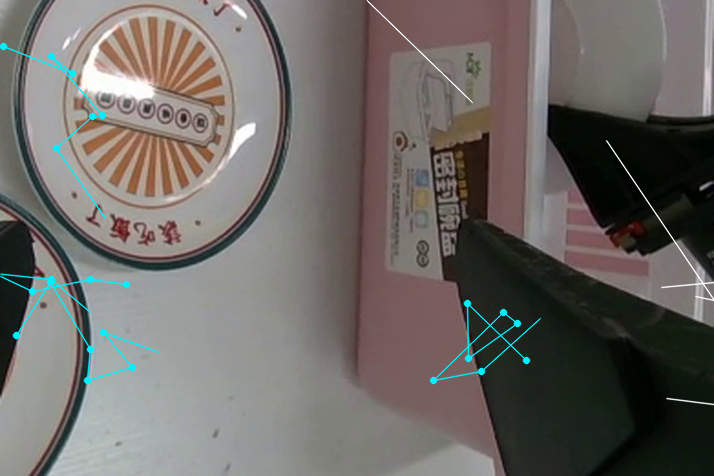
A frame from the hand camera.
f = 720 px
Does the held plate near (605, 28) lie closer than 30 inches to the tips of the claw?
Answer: yes
